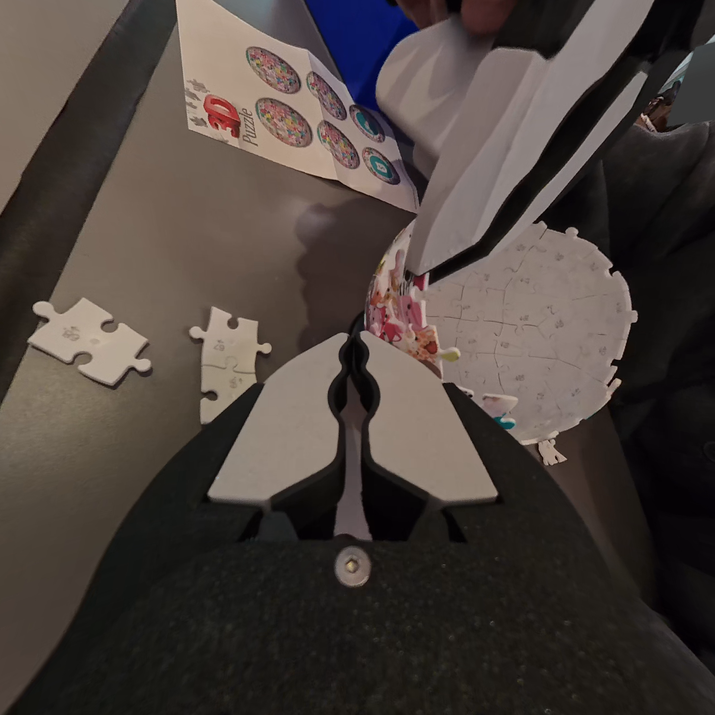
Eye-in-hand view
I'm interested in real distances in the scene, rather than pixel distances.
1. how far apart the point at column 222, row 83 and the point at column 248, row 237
~12.8 cm
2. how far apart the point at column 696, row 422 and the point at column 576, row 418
~33.1 cm
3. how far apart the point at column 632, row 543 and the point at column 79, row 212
~53.7 cm
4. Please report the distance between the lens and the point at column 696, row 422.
~32.9 cm
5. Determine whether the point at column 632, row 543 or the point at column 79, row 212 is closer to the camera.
The point at column 79, row 212
